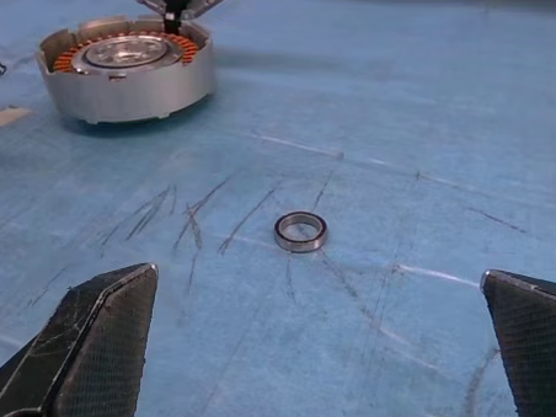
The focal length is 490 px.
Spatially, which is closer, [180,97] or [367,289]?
[367,289]

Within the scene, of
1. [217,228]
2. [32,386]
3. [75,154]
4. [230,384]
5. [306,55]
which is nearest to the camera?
[32,386]

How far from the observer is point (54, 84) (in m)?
0.24

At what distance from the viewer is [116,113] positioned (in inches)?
9.46

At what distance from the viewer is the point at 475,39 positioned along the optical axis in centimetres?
34.6

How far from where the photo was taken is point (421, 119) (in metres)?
0.26

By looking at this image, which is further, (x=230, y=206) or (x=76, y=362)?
(x=230, y=206)

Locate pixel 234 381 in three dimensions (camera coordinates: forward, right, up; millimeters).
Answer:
(136, -12, -50)

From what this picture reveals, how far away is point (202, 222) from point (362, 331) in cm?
7.9

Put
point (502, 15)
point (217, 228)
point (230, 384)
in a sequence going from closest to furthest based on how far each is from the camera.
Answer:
point (230, 384), point (217, 228), point (502, 15)

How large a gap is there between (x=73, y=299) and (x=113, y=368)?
0.042 feet

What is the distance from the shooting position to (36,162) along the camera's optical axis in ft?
0.76

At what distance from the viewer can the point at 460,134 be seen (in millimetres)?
245

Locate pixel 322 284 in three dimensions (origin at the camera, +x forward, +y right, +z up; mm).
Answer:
(166, 15, -26)

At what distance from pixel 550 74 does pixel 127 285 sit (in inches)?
11.77

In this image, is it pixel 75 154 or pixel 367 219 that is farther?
pixel 75 154

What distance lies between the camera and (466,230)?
0.19 metres

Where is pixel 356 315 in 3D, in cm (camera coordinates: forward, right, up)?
(15.6, 2.5, -3.5)

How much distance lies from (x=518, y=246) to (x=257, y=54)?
0.731ft

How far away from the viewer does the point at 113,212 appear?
20.0cm

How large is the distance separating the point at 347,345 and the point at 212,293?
48 mm

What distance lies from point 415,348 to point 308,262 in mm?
48

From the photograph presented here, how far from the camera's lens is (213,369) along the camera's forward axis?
0.14 meters
